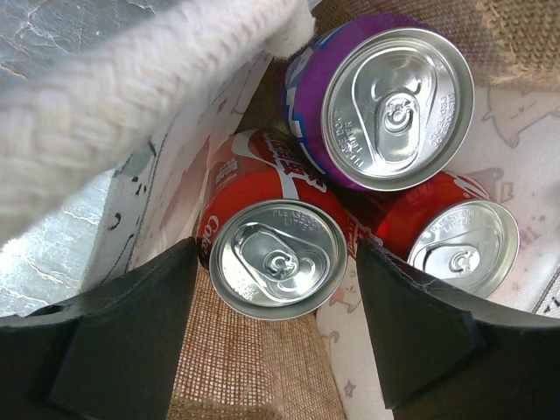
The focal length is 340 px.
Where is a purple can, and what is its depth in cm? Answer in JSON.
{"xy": [378, 101], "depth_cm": 11.3}
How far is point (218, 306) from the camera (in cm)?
19.3
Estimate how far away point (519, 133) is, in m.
0.158
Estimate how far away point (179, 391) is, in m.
0.134
